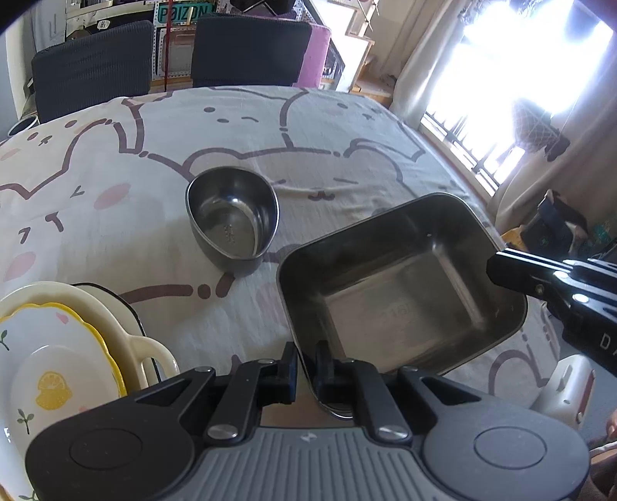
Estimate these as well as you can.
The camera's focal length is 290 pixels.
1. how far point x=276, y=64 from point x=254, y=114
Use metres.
0.612 m.
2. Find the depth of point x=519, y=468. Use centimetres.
3.8 cm.
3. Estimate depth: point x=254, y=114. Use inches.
16.7 in.
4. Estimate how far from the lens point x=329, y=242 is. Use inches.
6.9 in.
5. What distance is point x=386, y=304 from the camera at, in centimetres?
19.4 cm.
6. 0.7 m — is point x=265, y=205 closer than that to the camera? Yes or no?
Yes.
